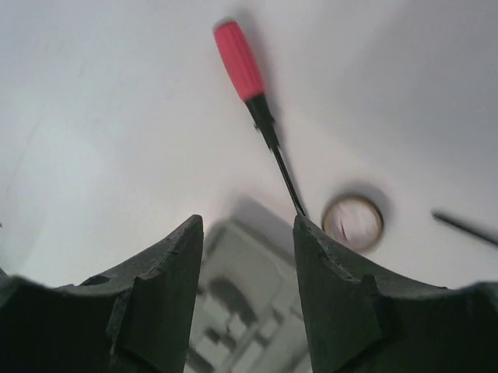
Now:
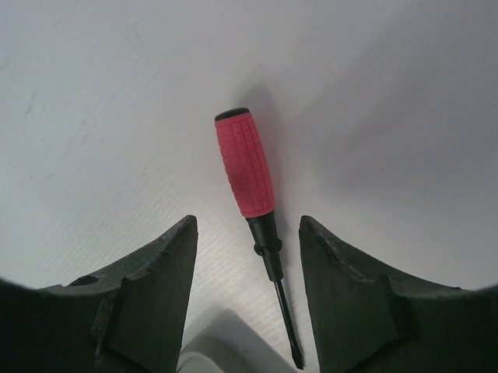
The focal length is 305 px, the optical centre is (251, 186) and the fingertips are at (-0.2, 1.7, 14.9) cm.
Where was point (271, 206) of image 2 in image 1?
[261, 89]
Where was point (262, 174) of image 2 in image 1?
[251, 66]
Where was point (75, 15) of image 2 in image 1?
out of view
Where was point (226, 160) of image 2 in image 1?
[224, 60]
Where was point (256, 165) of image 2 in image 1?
[246, 59]
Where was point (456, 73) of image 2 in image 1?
out of view
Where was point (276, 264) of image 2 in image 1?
[271, 133]
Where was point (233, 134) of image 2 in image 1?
[227, 39]
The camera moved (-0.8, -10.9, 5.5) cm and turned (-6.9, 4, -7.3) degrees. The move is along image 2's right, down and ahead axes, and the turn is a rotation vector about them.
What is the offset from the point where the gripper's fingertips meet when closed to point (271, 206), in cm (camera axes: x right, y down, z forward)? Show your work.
Same point in image 1: (261, 89)
Lens distortion: small
With the camera's turn undone = (261, 89) rotated by (6.9, -4, 7.3) degrees = (255, 48)
Disparity in y = 48 - 206 = -158 px
Pixels from centre = 48 - 186 = -138 px
Depth = (focal length × move down - pixels from centre × move ahead) / disparity = (305 × (-10.9) - (-138) × 5.5) / (-158) = (-3324.5 - (-759)) / (-158) = -2565.5 / (-158) = 16.2 cm
Right of the camera = (x - centre x) × depth / focal length = (271 - 251) × 16.2 / 305 = 1.1 cm
Down from the camera = (y - centre y) × depth / focal length = (206 - 186) × 16.2 / 305 = 1.1 cm
From the fingertips = (right, down, depth) - fingertips = (1.1, 1.1, 16.2) - (-0.2, 1.7, 14.9) = (1.3, -0.6, 1.3) cm
Between the fingers? maybe
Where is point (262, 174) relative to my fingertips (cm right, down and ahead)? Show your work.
Same point in image 1: (251, 66)
Lens distortion: small
With the camera's turn undone = (251, 66) rotated by (6.9, -4, 7.3) degrees = (248, 21)
Disparity in y = 21 - 174 = -153 px
Pixels from centre = 21 - 186 = -165 px
Depth = (focal length × move down - pixels from centre × move ahead) / disparity = (305 × (-10.9) - (-165) × 5.5) / (-153) = (-3324.5 - (-907.5)) / (-153) = -2417 / (-153) = 15.8 cm
Right of the camera = (x - centre x) × depth / focal length = (262 - 251) × 15.8 / 305 = 0.6 cm
Down from the camera = (y - centre y) × depth / focal length = (174 - 186) × 15.8 / 305 = -0.6 cm
From the fingertips = (right, down, depth) - fingertips = (0.6, -0.6, 15.8) - (-0.2, 1.7, 14.9) = (0.8, -2.3, 0.9) cm
Between the fingers? no
